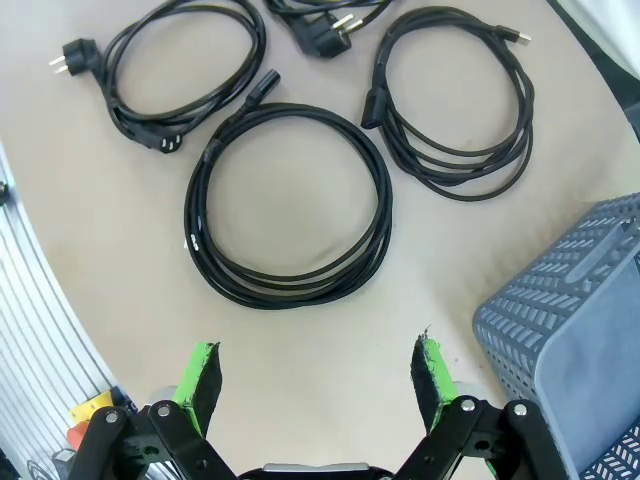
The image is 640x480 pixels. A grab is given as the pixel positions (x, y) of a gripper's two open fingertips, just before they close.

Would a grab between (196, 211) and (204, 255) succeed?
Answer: No

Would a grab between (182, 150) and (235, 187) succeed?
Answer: No

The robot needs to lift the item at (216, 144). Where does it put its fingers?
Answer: [[184, 178], [222, 198]]

